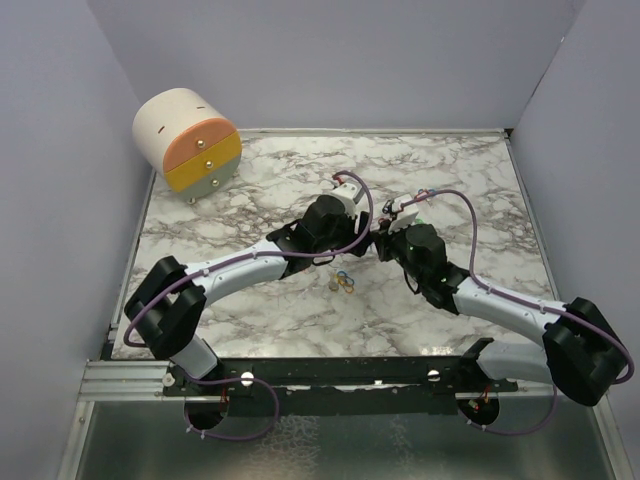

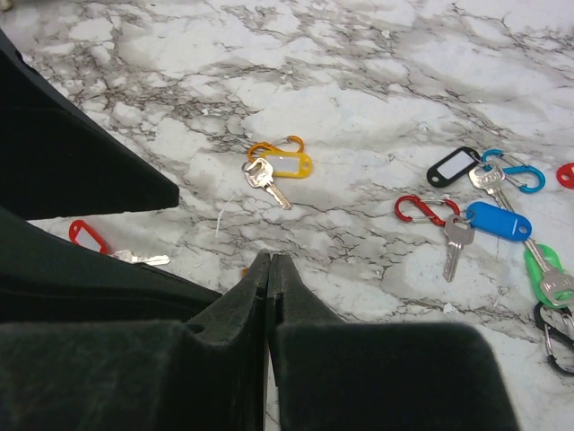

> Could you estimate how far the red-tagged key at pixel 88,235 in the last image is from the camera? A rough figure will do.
The depth is 30 cm.
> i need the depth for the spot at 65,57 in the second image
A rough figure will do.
The spot at 65,57 in the second image sits about 40 cm away.
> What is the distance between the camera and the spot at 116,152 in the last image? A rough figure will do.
Roughly 14 cm.
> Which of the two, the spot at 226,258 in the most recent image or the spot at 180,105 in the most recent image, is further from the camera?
The spot at 180,105 in the most recent image, by depth.
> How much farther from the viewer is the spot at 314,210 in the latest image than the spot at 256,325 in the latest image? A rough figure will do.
It's 22 cm deeper.
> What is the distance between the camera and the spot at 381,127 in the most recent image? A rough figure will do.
Roughly 32 cm from the viewpoint.
